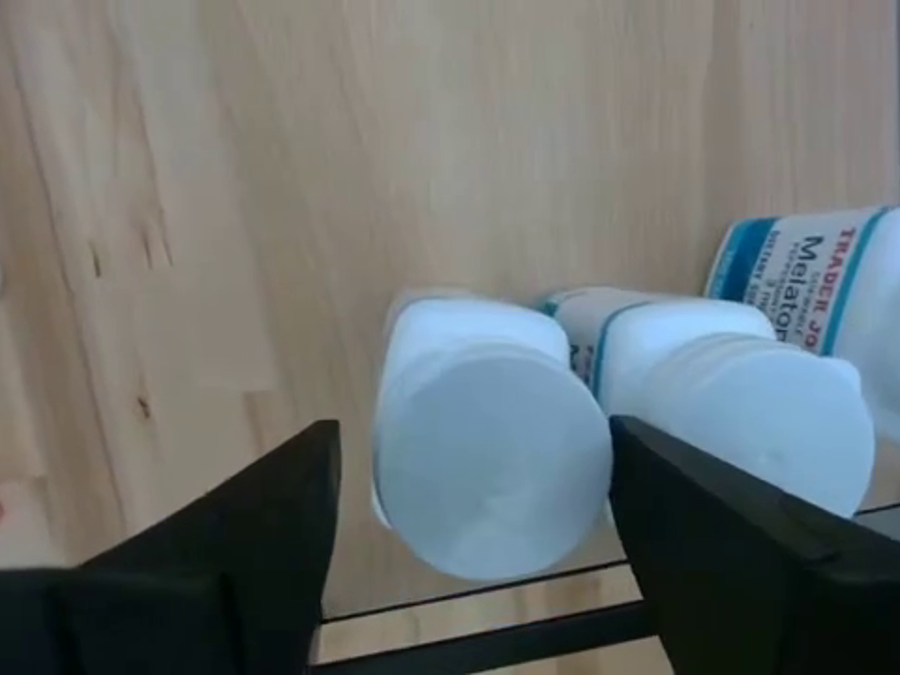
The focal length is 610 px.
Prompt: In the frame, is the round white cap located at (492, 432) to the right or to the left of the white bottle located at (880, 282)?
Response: left

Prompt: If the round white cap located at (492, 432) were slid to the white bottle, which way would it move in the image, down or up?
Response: up

